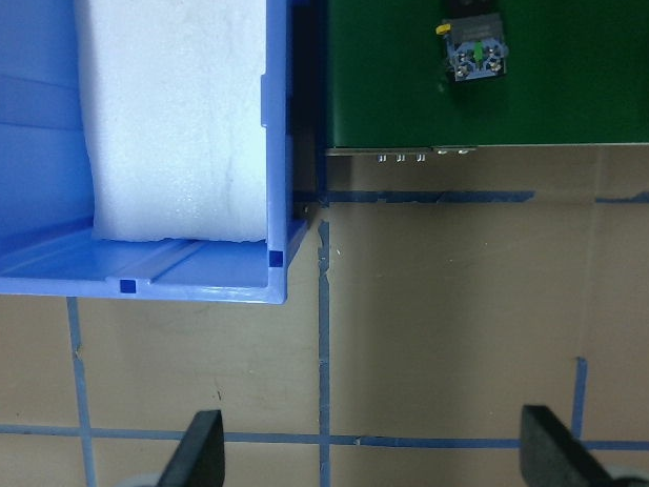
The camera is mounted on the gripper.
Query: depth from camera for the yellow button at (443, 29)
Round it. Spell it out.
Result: thirty-three centimetres
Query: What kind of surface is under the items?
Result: It is a brown, cardboard-like surface marked with lines of blue tape.
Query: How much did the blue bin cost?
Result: Can't tell from the photo.
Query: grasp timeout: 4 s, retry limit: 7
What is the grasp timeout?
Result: 4 s
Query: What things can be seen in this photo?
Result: There is a blue plastic bin with white padding in it, a green panel, a small device with a yellow part and screw terminals, strips of blue tape, and two dark gripper fingers.
